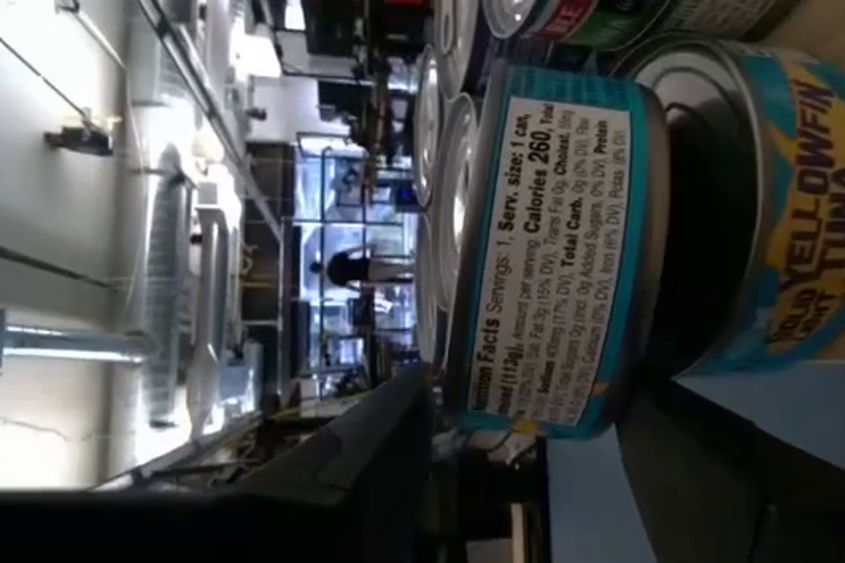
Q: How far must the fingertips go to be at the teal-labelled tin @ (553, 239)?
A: 3.3cm.
